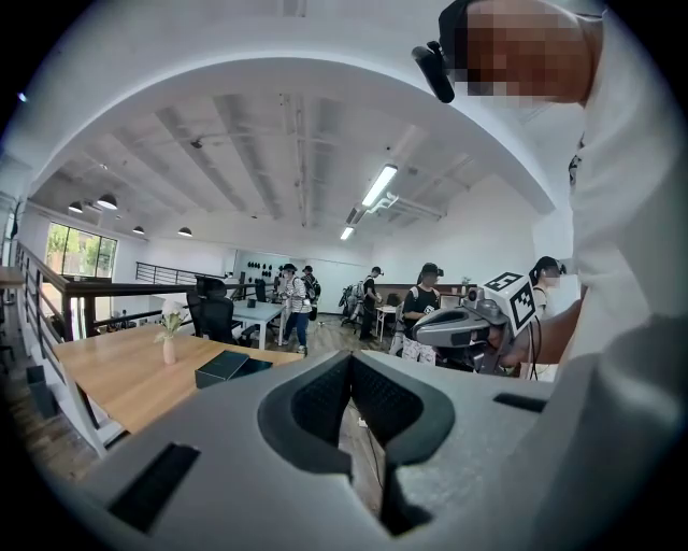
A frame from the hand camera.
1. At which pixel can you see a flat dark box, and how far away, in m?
(227, 367), 0.53 meters
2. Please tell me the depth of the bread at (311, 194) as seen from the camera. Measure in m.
I'd need a view that shows the bread, and this one doesn't.
